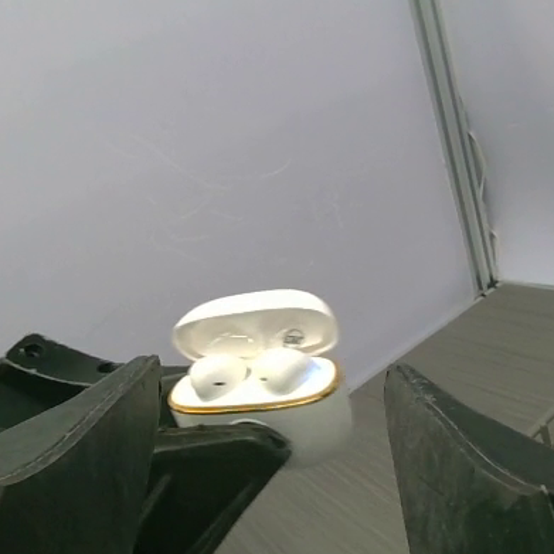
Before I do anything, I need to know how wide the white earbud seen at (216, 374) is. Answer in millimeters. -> 17 millimeters
